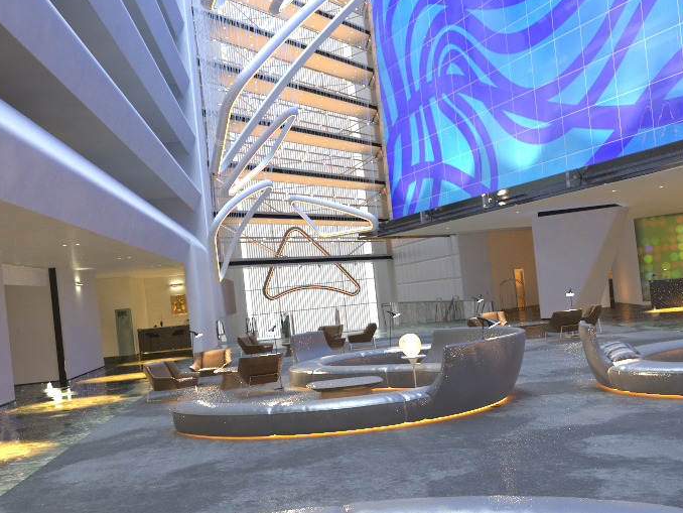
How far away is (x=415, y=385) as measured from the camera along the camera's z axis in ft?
50.0

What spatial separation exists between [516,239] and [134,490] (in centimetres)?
4269

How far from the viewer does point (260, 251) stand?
4814cm

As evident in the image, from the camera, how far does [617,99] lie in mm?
27204

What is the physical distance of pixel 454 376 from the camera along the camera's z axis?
462 inches

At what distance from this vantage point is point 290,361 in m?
25.3

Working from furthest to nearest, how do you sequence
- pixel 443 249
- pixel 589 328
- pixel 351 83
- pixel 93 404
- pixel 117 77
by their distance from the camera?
pixel 351 83, pixel 443 249, pixel 117 77, pixel 93 404, pixel 589 328

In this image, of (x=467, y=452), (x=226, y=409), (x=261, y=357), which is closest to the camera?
(x=467, y=452)

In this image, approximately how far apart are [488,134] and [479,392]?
23.3 metres

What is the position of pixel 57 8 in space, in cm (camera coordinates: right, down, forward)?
(-674, -588, 2121)

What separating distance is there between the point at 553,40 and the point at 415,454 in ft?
75.9

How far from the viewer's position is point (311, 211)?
53.2 m

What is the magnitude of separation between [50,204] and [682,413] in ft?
30.9

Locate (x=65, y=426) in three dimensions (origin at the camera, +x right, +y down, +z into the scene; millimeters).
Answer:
(-4734, 2924, 15068)

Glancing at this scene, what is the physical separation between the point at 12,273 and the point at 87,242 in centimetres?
527

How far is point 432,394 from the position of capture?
11.7 meters

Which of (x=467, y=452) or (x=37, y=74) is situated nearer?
(x=467, y=452)

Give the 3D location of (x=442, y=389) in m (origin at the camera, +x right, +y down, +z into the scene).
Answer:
(1.32, 1.74, 11.68)

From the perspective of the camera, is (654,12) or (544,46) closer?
(654,12)

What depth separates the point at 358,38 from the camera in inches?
2473

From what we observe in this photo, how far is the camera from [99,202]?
657 inches

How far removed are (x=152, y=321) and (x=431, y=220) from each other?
15.8m

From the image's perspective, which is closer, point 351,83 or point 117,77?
point 117,77
